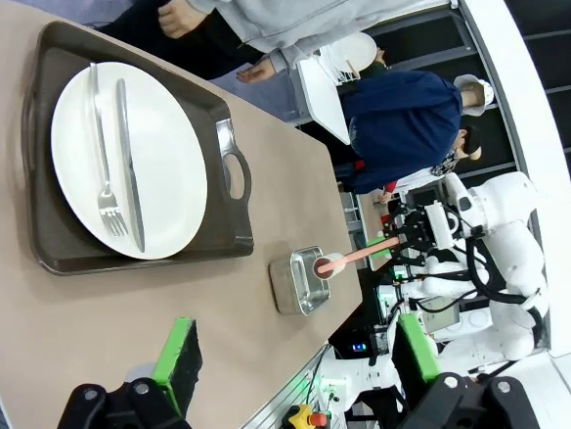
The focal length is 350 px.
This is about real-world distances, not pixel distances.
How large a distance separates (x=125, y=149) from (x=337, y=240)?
83.7cm

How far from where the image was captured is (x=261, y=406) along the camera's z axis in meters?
0.540

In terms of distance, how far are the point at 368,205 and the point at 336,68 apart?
3.137ft

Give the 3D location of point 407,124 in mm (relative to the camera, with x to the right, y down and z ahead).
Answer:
(677, -503, 1865)

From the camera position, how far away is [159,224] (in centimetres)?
42.8

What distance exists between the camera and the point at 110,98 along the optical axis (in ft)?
1.277

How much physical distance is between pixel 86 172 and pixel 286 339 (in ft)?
1.636

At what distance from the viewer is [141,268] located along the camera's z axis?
403 millimetres

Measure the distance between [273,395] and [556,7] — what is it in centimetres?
518.9

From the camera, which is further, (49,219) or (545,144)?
(545,144)

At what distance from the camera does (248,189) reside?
24.21 inches

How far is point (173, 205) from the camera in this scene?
461 mm

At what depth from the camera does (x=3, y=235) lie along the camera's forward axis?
0.250m

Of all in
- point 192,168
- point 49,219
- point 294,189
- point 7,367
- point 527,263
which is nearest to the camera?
point 7,367

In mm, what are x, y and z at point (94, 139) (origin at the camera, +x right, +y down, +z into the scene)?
(-215, -85, 356)

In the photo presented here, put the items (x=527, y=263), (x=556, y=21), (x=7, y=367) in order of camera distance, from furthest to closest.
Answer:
1. (x=556, y=21)
2. (x=527, y=263)
3. (x=7, y=367)

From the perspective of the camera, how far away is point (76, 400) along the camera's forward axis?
0.287 feet

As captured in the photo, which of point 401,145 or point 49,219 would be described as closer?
point 49,219

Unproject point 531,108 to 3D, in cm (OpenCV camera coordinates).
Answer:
(288.2, -127.6, 335.2)

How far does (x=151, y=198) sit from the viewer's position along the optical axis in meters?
0.427

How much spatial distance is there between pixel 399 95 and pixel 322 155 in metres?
0.934

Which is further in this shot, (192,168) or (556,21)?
(556,21)

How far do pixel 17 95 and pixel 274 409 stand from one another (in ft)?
2.840
